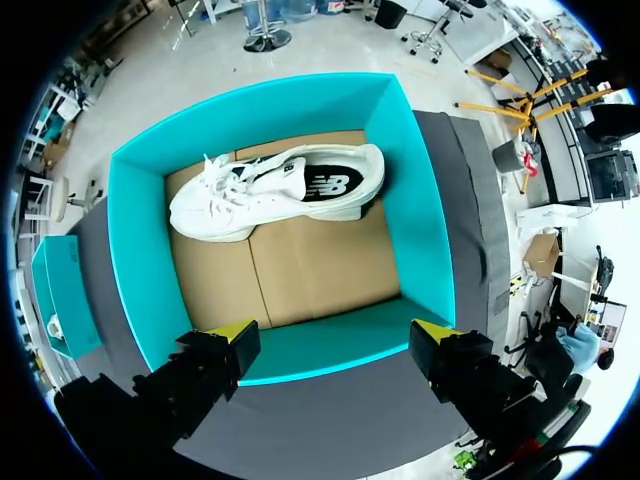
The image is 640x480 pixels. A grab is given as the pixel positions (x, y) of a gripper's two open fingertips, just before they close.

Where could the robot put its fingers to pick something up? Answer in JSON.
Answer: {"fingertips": [[250, 154], [261, 231]]}

